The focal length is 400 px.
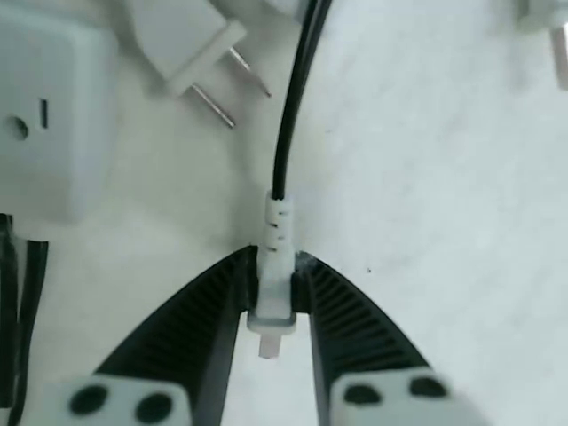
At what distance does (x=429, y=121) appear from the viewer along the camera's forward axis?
4.39 inches

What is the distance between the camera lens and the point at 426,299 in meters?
0.13

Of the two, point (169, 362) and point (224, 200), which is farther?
point (224, 200)

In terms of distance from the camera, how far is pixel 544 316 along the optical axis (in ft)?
0.45

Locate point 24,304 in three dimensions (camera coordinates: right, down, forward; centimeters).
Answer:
(-8.5, 2.9, 12.7)

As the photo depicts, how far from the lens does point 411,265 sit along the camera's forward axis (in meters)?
0.13

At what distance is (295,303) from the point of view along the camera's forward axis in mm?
122

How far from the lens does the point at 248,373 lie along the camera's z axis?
147 mm

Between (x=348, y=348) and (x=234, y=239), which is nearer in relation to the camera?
(x=348, y=348)

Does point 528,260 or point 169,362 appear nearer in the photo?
point 169,362

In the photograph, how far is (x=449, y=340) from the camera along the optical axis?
0.14 metres

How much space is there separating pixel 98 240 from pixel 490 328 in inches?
5.24

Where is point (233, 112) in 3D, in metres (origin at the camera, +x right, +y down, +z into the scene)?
(-0.016, -0.028, 0.110)

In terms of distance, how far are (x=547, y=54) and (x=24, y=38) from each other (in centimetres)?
12.6

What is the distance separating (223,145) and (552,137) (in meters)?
0.09

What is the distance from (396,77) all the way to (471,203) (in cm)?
4.5

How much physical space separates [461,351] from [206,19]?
0.436ft

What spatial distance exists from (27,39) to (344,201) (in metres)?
0.09

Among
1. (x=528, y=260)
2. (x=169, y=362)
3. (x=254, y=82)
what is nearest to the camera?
(x=169, y=362)

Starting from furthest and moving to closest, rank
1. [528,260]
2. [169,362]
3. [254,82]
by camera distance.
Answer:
[528,260]
[254,82]
[169,362]

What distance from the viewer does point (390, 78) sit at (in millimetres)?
107

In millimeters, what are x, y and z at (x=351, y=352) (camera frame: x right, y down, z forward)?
(13, 31, 90)

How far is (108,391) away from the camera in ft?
0.24
